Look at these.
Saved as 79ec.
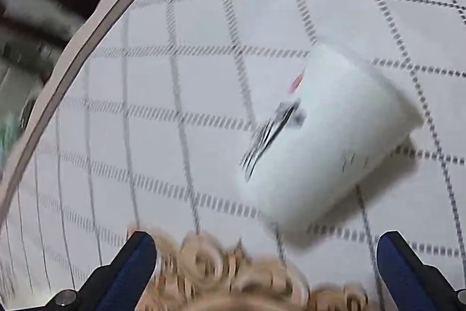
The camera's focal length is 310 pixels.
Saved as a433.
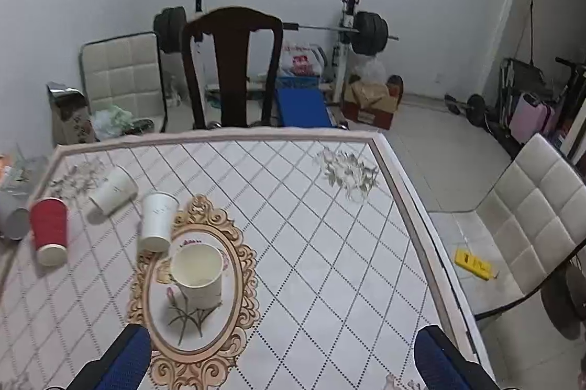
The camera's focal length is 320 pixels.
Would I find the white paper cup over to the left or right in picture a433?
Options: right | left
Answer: left
